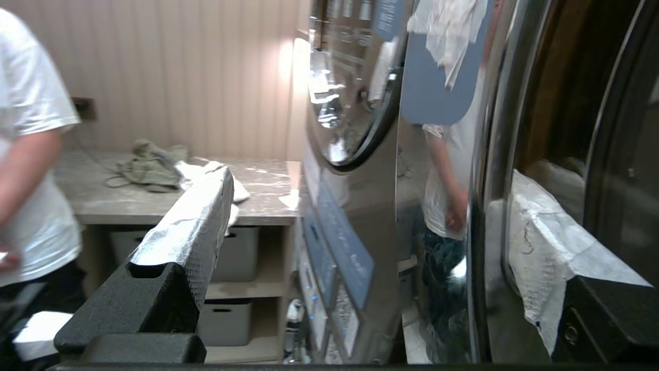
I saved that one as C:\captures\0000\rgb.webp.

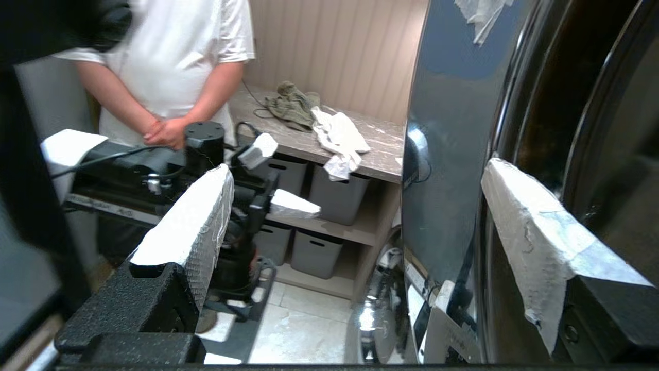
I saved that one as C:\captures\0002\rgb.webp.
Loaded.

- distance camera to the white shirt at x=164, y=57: 0.96 metres
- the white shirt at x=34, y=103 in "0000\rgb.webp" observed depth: 0.81 metres
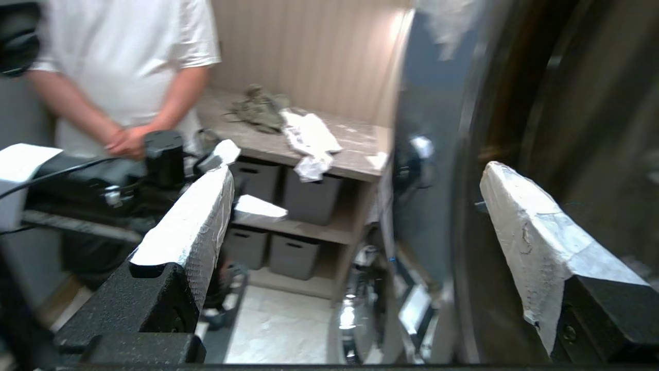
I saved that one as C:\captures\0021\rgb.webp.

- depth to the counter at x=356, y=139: 1.46 metres
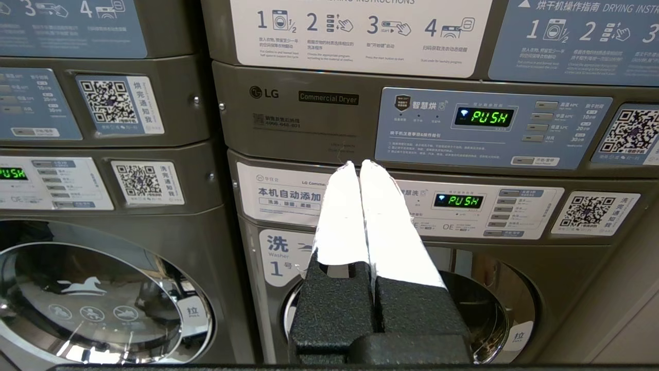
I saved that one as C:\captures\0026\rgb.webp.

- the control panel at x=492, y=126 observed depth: 0.43 metres
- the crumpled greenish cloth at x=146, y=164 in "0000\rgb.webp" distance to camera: 1.20 metres
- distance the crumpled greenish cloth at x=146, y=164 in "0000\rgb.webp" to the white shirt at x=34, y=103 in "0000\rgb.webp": 0.41 metres
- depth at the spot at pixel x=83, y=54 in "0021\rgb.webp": 0.90 metres
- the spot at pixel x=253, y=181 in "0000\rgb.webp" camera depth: 1.31 metres
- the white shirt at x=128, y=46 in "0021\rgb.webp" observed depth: 0.92 metres
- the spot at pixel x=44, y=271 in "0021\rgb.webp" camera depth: 1.23 metres
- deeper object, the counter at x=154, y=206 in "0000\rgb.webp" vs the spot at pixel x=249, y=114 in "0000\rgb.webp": the spot at pixel x=249, y=114 in "0000\rgb.webp"
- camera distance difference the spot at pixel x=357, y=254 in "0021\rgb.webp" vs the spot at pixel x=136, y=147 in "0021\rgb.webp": 0.38 metres
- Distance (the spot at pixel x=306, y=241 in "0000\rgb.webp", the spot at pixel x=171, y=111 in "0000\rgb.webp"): 0.93 metres
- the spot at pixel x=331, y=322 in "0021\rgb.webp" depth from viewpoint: 1.54 metres
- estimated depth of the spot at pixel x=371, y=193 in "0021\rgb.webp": 1.32 metres
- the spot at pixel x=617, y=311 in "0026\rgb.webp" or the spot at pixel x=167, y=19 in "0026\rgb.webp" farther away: the spot at pixel x=617, y=311 in "0026\rgb.webp"
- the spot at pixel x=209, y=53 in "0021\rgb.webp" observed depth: 1.07 metres
